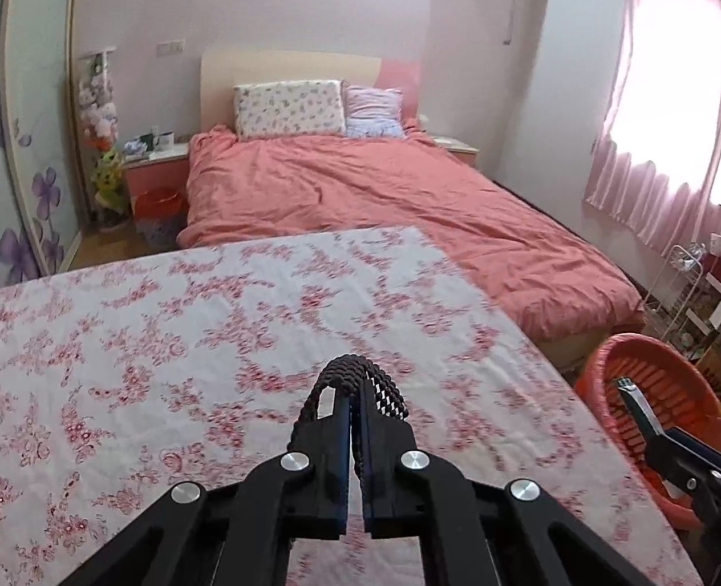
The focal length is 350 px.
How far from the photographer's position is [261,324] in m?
0.308

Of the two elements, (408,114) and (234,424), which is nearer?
(234,424)

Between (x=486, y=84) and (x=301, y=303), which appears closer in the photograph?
(x=301, y=303)

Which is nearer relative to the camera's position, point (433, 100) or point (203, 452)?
point (203, 452)

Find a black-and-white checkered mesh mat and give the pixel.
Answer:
(357, 382)

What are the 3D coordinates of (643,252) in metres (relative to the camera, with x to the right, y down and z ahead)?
(2.007, -0.309, 1.894)

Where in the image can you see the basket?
(700,413)

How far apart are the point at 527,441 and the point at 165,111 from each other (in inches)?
95.22

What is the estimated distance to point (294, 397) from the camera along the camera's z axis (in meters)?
0.251

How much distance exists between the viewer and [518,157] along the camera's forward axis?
2.826 meters

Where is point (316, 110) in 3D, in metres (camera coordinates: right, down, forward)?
(-0.264, -1.110, 1.925)

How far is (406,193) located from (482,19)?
2.147m

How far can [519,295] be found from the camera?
838mm

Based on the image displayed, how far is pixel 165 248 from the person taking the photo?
177.0cm

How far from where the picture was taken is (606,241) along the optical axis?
86.23 inches

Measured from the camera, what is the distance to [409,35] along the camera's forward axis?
80.80 inches

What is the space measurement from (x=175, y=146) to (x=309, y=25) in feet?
3.817

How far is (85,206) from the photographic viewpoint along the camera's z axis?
1.773 m

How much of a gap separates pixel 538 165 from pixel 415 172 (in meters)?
1.735

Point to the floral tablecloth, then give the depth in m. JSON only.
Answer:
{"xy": [129, 362], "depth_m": 0.249}
